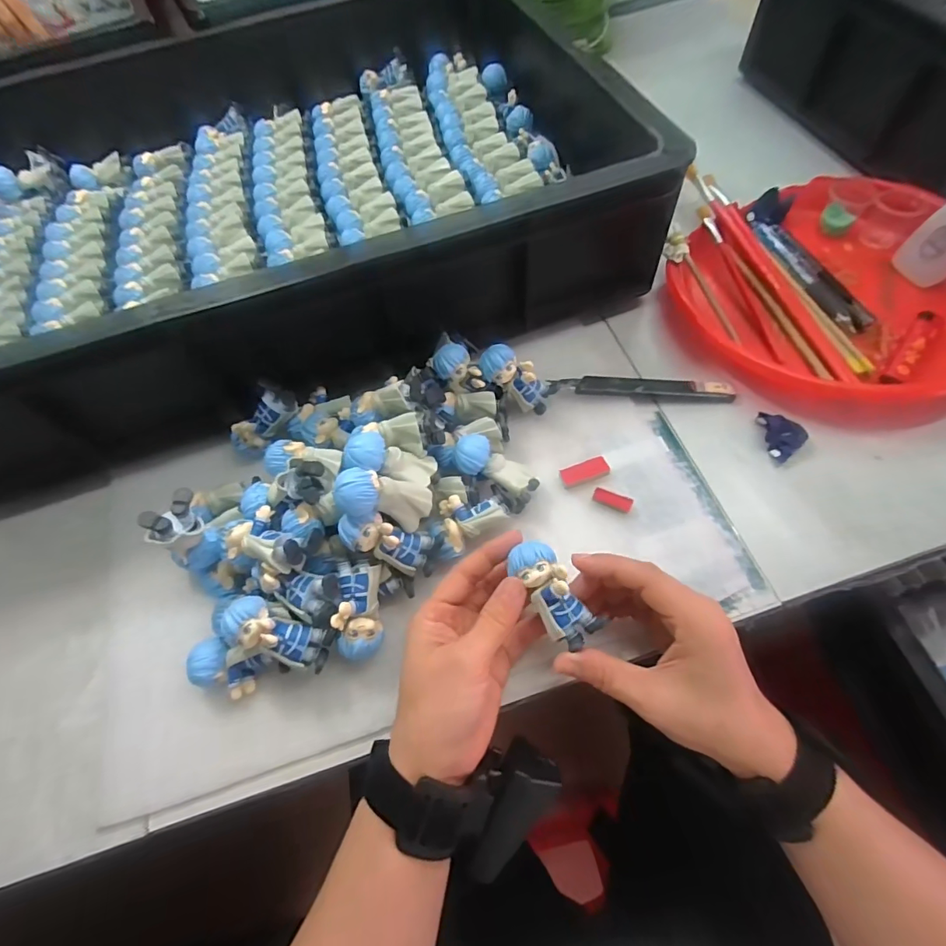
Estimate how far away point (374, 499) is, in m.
0.28
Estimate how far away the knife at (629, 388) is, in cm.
38.2
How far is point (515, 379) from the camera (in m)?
0.35
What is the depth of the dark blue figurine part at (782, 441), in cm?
35.9
